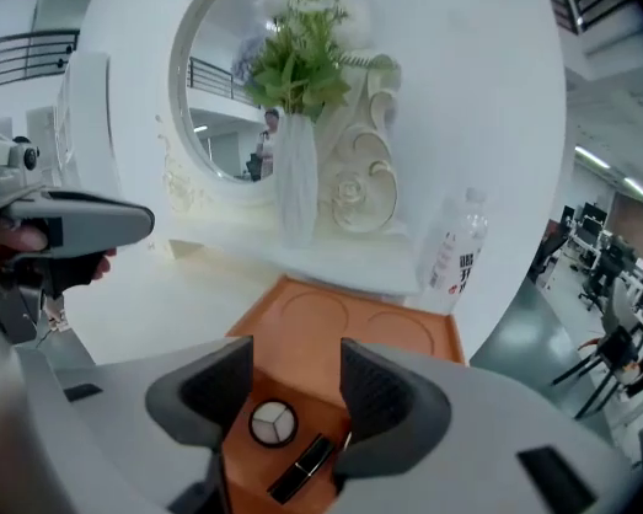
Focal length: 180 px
### Checking: how far is point x=380, y=210 from my camera right now in centimeters?
32.0

### How far from the camera would you say point x=279, y=171 is in centimeters?
25.4

### Which is nearer in depth, point x=306, y=421 or point x=358, y=290?
point x=306, y=421

### Say whether point x=237, y=322 sits closer to the lens than point x=155, y=137 does.
Yep.

### Report the depth value at point x=307, y=92. (Unit: centimeters)
18.1

### Tell me the distance between point x=237, y=322 and point x=155, y=137. (Unit: centimeters)
62.8

